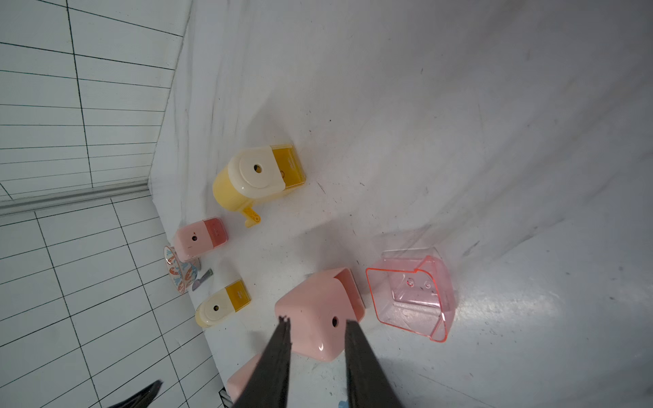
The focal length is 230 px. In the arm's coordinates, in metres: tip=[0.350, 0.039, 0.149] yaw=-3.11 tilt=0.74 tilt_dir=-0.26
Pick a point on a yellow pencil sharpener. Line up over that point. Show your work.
Yellow pencil sharpener: pixel (262, 174)
Going straight down, the gripper lands at: (425, 235)
Offset right in the image ≈ -0.141 m
Offset up in the image ≈ 0.039 m
Image right, in the arm's axes = (cos(yaw), sin(yaw)) = (cos(-3.11), sin(-3.11)) = (-1.000, -0.032)
Image up, in the arm's axes = (-sin(yaw), cos(yaw)) = (0.032, -1.000)
Move = offset right * image right + offset up * image up = -0.141 * (-1.000, -0.032) + 0.039 * (0.032, -1.000) = (0.142, -0.034) m
Target = tip + move = (0.350, 0.039) + (0.142, -0.034) = (0.492, 0.005) m
Length of the move = sqrt(0.142^2 + (-0.034)^2) = 0.146 m
Lined up already (within 0.02 m)? 0.146 >= 0.02, so no
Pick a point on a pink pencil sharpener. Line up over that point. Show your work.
Pink pencil sharpener: pixel (202, 235)
Going straight down, the gripper lands at: (425, 235)
Offset right in the image ≈ -0.364 m
Offset up in the image ≈ -0.091 m
Image right, in the arm's axes = (cos(yaw), sin(yaw)) = (cos(-3.11), sin(-3.11)) = (-1.000, -0.032)
Image up, in the arm's axes = (-sin(yaw), cos(yaw)) = (0.032, -1.000)
Move = offset right * image right + offset up * image up = -0.364 * (-1.000, -0.032) + (-0.091) * (0.032, -1.000) = (0.361, 0.103) m
Target = tip + move = (0.350, 0.039) + (0.361, 0.103) = (0.711, 0.142) m
Length of the move = sqrt(0.361^2 + 0.103^2) = 0.375 m
Lined up already (within 0.02 m)? 0.375 >= 0.02, so no
